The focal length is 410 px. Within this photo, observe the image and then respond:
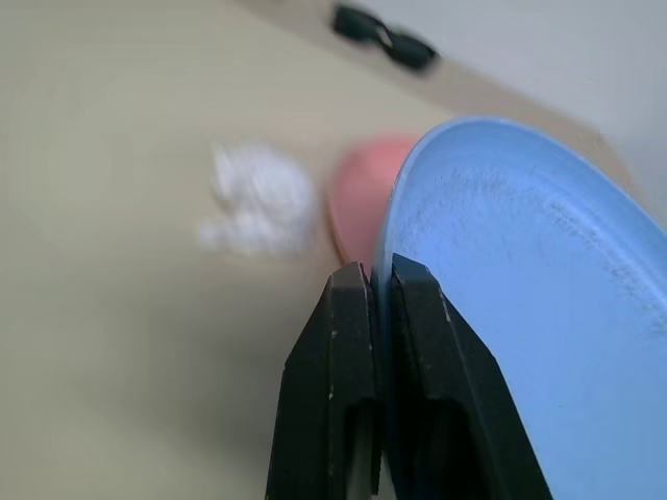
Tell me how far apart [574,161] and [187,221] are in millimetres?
187

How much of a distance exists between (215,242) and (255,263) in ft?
0.075

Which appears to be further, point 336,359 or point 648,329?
point 648,329

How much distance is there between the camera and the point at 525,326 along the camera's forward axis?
14.4 centimetres

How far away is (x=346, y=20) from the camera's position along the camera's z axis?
483 millimetres

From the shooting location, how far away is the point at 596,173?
7.38 inches

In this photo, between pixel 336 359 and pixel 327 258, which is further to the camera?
pixel 327 258

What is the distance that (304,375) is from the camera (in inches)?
2.47

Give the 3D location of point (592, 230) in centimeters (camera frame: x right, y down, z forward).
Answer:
(12.5, -0.9, 19.4)

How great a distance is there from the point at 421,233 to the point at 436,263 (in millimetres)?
10

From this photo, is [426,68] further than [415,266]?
Yes

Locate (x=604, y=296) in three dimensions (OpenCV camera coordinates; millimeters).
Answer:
(122, 21, 182)

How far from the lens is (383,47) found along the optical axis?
49.5 centimetres

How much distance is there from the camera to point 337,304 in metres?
0.072

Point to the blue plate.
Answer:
[542, 302]

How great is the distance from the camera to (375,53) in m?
0.503

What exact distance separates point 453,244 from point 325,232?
11.1 cm

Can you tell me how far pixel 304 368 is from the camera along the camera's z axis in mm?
64
